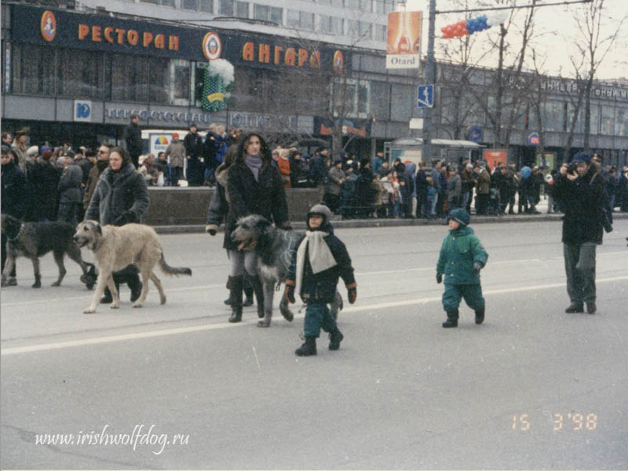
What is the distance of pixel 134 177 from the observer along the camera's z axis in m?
10.8

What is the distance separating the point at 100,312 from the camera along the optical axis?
10.2 m

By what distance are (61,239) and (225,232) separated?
3507mm

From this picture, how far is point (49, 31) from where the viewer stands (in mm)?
45375

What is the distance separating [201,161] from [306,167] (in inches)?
159

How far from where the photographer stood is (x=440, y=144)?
4091 centimetres

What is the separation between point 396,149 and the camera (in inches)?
1487

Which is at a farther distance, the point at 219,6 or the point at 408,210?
the point at 219,6

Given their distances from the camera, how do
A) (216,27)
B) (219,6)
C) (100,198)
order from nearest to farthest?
(100,198) → (216,27) → (219,6)

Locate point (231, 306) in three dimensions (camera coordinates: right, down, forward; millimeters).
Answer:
(-795, 688, 9906)

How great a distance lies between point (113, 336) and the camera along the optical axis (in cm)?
877

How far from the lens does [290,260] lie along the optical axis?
896cm

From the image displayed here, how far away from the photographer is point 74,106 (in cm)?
4697

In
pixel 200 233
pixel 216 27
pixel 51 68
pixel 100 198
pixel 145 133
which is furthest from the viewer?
pixel 216 27

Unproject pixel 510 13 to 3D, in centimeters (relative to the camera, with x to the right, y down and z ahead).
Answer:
(717, -808, 3728)

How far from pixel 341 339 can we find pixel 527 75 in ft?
129

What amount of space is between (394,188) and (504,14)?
5384 mm

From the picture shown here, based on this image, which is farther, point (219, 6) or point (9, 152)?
point (219, 6)

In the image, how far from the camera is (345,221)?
25578mm

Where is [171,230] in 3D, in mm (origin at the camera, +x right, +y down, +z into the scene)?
(-2975, -107, 21359)

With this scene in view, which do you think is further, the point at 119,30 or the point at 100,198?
the point at 119,30

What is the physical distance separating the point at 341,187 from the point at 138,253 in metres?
15.3

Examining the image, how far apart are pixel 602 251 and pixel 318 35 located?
4830cm
